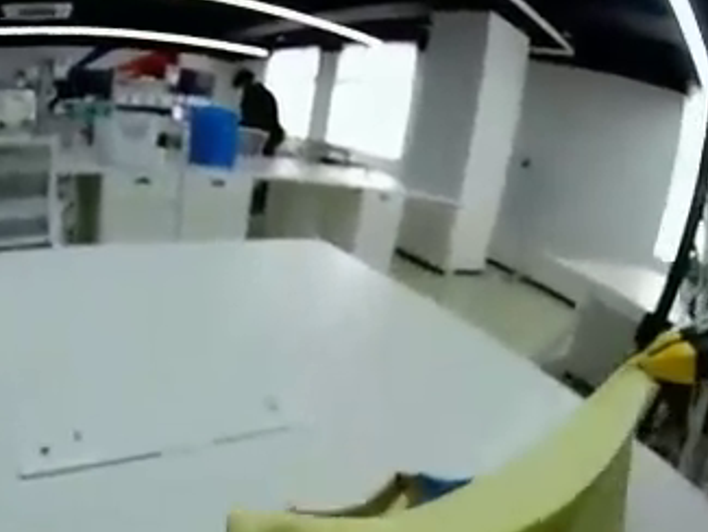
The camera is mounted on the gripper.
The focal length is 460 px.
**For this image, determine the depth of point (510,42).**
about 4.03 m

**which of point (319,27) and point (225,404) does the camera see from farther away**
point (319,27)

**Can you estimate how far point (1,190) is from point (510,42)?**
about 4.37 m

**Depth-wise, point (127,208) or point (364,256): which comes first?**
point (127,208)

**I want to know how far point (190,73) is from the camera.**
about 4.90 m

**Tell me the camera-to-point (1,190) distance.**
about 1.57 m

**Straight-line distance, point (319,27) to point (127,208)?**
about 5.10 m

